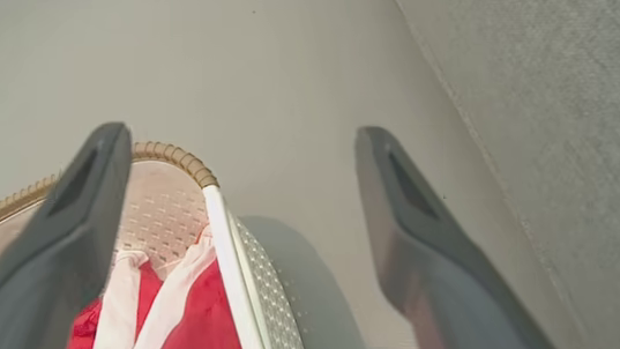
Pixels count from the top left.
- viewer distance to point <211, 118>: 0.530 m.
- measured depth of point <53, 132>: 0.593 m.
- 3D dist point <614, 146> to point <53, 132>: 0.566 m.
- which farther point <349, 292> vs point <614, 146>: Point <349, 292>.
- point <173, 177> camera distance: 0.365 m.
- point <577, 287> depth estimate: 0.238 m.
